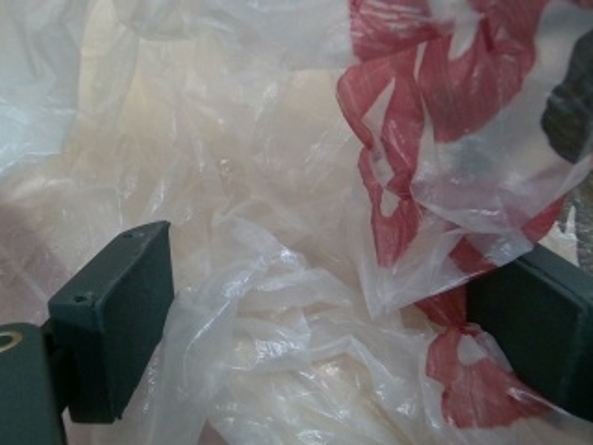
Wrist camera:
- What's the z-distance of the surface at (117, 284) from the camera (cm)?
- 7.0 cm
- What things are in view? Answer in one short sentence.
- There is crumpled translucent plastic with red printing, and two dark gripper fingers.
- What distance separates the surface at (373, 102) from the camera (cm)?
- 7.4 cm
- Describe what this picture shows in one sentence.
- Two dark gripper jaws reach in over crumpled, translucent plastic, some of it printed in red.
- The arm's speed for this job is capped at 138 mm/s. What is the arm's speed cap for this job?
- 138 mm/s
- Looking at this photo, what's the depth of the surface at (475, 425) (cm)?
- 7.9 cm
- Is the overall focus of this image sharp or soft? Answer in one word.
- Soft
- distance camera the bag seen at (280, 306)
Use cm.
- 9.9 cm
